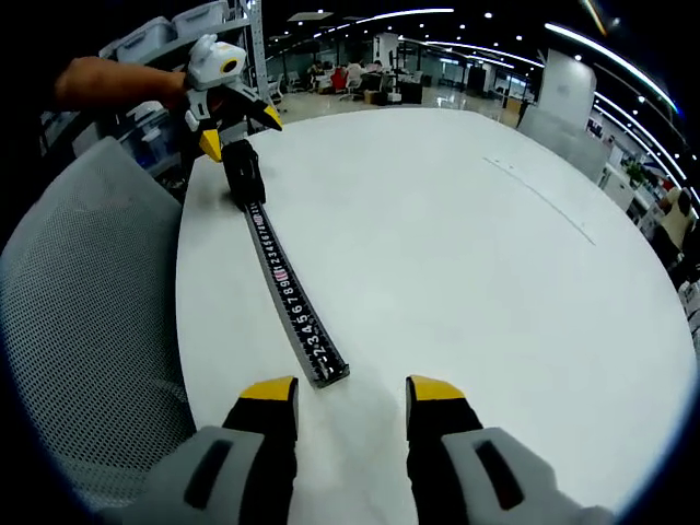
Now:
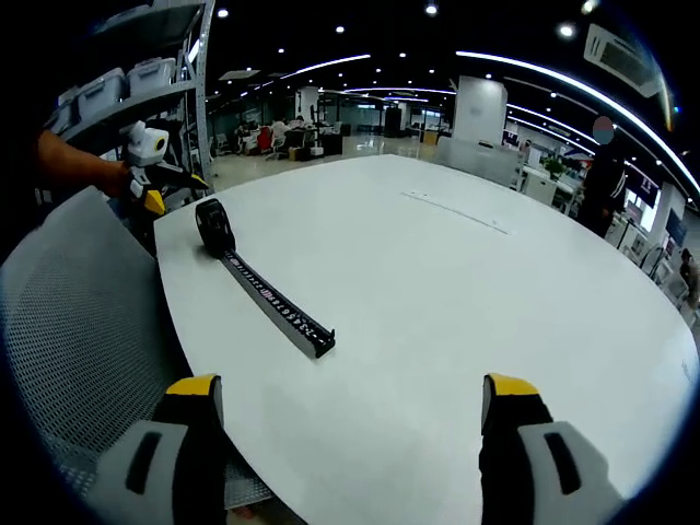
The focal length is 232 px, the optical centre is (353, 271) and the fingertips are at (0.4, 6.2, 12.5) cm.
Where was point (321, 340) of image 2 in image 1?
[330, 367]
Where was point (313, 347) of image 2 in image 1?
[316, 376]
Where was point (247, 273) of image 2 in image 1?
[267, 239]
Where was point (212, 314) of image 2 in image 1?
[216, 288]
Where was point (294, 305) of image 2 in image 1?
[309, 302]
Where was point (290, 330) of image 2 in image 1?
[295, 340]
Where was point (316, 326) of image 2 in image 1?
[329, 345]
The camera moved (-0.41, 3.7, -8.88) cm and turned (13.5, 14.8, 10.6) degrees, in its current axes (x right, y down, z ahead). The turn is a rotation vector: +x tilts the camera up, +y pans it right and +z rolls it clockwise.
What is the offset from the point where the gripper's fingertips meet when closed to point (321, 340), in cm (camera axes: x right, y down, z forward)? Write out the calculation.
Same point in image 1: (330, 367)
Lens distortion: small
Corrected for the turn = (330, 367) rotated by (-13.5, -14.8, -10.6) degrees = (286, 457)
Disparity in y = 457 - 340 = 117 px
Pixels from centre = 457 - 271 = 186 px
Depth = (focal length · move down - pixels from centre · move ahead) / disparity = (232 · 3.7 - 186 · (-8.88)) / 117 = (858.4 - (-1651.68)) / 117 = 2510.08 / 117 = 21.5 cm
Right of the camera ≈ -3.1 cm
Down from the camera ≈ 6.7 cm
Offset = (right, down, depth) - fingertips = (-3.1, 6.7, 21.5) - (0.4, 6.2, 12.5) = (-3.5, 0.5, 9.0) cm
Between the fingers? no
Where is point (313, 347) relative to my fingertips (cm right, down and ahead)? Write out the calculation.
Same point in image 1: (316, 376)
Lens distortion: small
Corrected for the turn = (316, 376) rotated by (-13.5, -14.8, -10.6) degrees = (270, 476)
Disparity in y = 476 - 347 = 129 px
Pixels from centre = 476 - 271 = 205 px
Depth = (focal length · move down - pixels from centre · move ahead) / disparity = (232 · 3.7 - 205 · (-8.88)) / 129 = (858.4 - (-1820.4)) / 129 = 2678.8 / 129 = 20.8 cm
Right of the camera ≈ -3.8 cm
Down from the camera ≈ 7.2 cm
Offset = (right, down, depth) - fingertips = (-3.8, 7.2, 20.8) - (0.4, 6.2, 12.5) = (-4.2, 1.0, 8.3) cm
Between the fingers? no
